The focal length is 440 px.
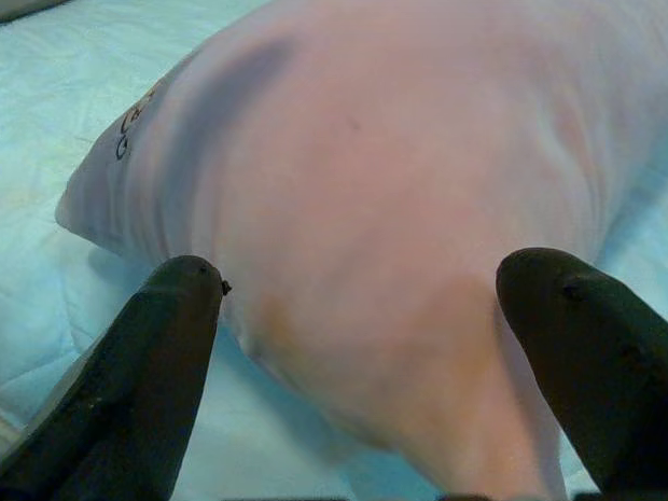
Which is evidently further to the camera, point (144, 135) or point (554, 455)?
point (144, 135)

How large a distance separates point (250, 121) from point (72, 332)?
0.192 m

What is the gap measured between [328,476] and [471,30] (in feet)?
0.641

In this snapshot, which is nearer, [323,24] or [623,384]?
[623,384]

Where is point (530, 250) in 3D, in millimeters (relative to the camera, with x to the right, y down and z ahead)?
(44, 0, 98)

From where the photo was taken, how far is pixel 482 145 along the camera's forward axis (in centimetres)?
14.0

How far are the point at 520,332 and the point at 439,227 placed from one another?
0.036m

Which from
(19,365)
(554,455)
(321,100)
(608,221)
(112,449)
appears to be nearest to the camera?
(112,449)

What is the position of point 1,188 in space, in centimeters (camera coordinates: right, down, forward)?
(-25.3, -4.8, 33.0)

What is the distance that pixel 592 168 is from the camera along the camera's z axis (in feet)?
0.594

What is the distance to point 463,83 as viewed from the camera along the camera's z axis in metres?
0.149

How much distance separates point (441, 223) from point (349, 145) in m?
0.038

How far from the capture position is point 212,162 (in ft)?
0.501

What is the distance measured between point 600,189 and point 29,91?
1.696 feet

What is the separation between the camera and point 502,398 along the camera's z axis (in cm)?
10.6

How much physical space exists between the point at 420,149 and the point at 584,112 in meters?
0.098

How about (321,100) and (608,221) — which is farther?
(608,221)

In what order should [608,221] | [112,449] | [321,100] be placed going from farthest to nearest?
[608,221]
[321,100]
[112,449]

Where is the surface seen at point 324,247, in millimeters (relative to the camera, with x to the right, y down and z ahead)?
(-3, -1, 126)

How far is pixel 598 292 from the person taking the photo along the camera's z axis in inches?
2.97

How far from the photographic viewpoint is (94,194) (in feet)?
0.699

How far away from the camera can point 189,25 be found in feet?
1.845

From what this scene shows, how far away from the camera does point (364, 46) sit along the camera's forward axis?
6.06 inches
